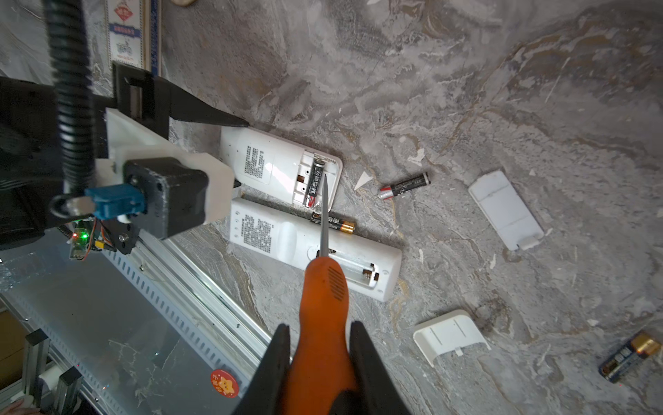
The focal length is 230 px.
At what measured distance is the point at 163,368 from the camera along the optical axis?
40.3 centimetres

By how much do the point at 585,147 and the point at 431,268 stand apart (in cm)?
13.2

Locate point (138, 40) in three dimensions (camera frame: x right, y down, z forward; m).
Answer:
(-0.182, -0.158, 0.238)

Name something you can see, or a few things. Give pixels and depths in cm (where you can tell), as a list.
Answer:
- grey marbled tabletop (467, 72): 16.9 cm
- longer white remote (273, 233): 23.8 cm
- orange-handled screwdriver (323, 287)

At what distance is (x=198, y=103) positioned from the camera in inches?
6.98

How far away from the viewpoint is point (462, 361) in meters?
0.223

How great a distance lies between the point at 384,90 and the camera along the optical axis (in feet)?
0.622

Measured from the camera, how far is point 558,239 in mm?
174

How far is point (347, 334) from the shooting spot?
0.814 feet

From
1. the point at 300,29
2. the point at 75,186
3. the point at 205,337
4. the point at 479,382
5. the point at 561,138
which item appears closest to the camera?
the point at 75,186

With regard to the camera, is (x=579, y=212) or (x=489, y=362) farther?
(x=489, y=362)

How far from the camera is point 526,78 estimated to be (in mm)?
159

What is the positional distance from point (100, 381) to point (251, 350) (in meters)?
0.456

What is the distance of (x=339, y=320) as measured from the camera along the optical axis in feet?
0.266

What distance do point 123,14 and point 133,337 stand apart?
0.460 m

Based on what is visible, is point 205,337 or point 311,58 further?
point 205,337

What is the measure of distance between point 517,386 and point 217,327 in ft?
1.144

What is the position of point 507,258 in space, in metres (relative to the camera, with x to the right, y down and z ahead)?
(0.157, 0.042, 0.189)
